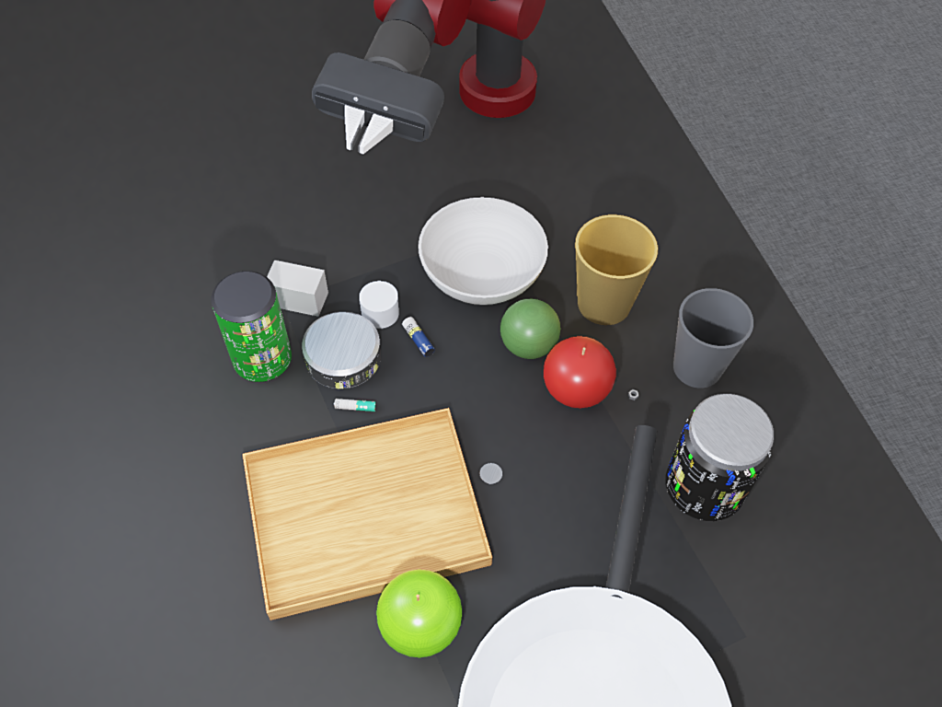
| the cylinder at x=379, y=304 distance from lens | 110.1 centimetres. |
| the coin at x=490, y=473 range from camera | 102.0 centimetres. |
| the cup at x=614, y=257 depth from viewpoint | 112.6 centimetres. |
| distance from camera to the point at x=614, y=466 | 102.9 centimetres. |
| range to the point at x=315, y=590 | 94.7 centimetres. |
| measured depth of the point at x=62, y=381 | 107.8 centimetres. |
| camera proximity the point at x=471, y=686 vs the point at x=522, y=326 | The point at x=471, y=686. |
